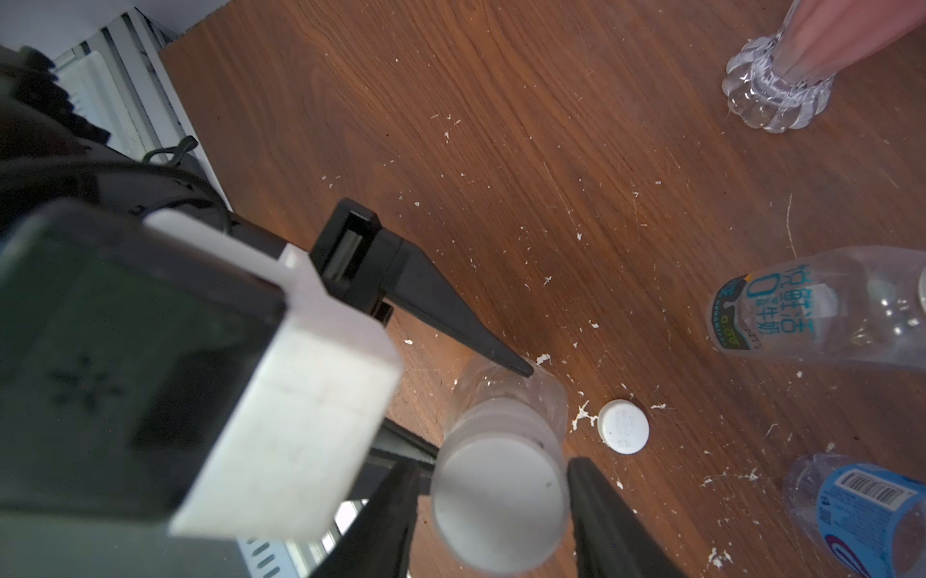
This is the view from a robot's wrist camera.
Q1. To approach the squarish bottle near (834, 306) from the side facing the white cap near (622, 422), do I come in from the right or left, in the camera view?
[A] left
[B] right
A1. [A]

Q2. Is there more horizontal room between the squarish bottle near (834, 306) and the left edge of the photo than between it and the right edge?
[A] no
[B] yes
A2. [B]

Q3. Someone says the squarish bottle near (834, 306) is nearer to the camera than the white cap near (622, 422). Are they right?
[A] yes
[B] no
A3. [A]

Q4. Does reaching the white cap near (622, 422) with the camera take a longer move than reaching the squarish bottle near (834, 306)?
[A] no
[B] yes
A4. [B]

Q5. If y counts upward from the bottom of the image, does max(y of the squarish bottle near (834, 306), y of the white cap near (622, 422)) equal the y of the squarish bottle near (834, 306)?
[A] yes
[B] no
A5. [A]

